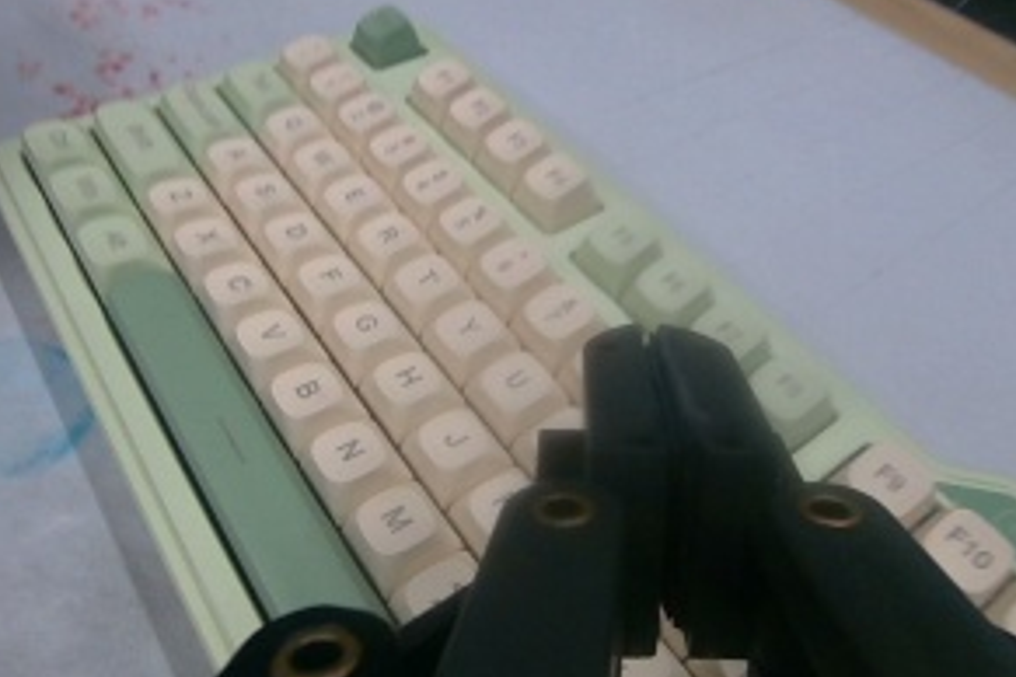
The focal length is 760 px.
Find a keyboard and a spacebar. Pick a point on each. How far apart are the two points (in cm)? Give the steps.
Keyboard: at (336, 256), depth: about 18.6 cm
Spacebar: at (298, 570), depth: about 13.8 cm
Difference across the image: about 6.6 cm
Depth difference = 18.6 - 13.8 = 4.8 cm
Distance = sqrt(difference across the image^2 + depth difference^2) = sqrt(6.6^2 + 4.8^2) = 8.2 cm
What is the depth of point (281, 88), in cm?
22.2
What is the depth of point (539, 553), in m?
0.065
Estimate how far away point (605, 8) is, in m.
0.345
